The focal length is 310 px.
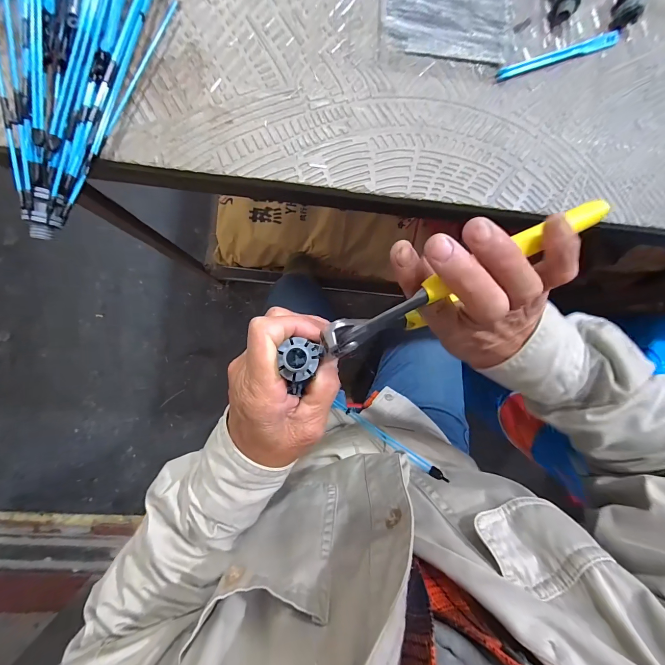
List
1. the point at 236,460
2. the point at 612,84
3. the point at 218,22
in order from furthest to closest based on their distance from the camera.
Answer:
the point at 612,84, the point at 218,22, the point at 236,460

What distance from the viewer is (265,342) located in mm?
165

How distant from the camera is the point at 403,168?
0.294 meters

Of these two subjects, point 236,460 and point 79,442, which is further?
point 79,442

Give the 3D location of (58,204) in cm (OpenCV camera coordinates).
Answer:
(-21.8, -10.1, 24.3)

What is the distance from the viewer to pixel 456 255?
0.477ft

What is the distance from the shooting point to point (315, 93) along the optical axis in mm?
287

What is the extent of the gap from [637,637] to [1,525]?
137.3cm

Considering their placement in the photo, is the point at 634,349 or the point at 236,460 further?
the point at 634,349

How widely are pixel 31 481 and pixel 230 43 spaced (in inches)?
50.00

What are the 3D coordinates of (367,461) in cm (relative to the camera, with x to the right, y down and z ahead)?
(3.2, 11.9, 28.2)

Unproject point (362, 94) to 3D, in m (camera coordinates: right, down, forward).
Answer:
(0.029, -0.227, 0.291)

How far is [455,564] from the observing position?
16.8 cm

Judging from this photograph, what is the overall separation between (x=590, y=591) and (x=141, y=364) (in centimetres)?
113.5

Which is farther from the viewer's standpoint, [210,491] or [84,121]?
[84,121]

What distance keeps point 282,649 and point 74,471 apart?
3.751 ft

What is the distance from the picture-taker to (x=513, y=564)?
0.179m

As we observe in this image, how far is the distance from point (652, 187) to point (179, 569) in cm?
54.0

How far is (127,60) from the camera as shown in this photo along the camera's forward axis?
0.861 ft

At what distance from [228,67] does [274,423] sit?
320 millimetres

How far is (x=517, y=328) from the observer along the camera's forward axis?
202mm

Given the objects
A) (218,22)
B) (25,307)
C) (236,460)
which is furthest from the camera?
(25,307)

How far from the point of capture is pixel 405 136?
0.294 m
